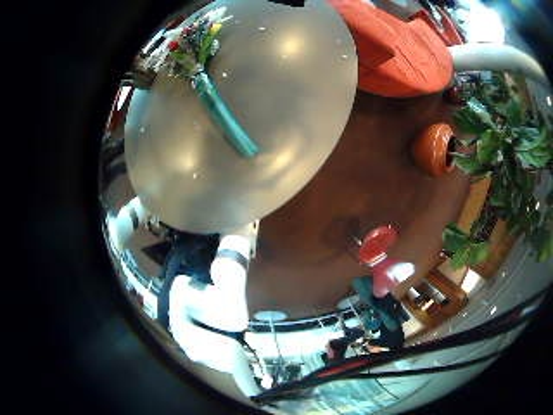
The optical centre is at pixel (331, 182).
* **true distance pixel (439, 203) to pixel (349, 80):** 3.20 metres
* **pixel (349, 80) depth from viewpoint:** 0.30 metres
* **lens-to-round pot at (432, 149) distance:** 1.10 metres
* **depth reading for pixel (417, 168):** 1.67 metres
